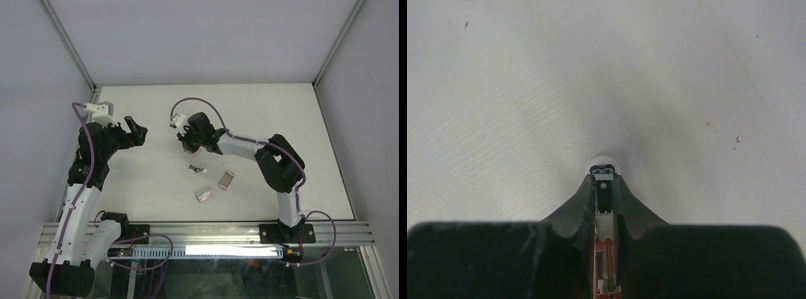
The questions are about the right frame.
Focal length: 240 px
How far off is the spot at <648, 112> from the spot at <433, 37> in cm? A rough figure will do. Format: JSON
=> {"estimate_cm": 18}
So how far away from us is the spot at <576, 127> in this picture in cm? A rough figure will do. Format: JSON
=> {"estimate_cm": 19}
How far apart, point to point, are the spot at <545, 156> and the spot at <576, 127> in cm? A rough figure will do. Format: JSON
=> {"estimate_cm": 3}
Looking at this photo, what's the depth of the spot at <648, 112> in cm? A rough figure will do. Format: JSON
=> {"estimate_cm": 19}
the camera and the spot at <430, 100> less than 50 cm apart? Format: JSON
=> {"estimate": true}
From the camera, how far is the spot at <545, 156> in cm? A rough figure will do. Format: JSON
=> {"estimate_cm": 19}
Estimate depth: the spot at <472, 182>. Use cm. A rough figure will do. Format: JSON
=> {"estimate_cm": 19}
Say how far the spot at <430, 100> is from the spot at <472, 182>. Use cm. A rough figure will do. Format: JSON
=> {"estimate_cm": 7}
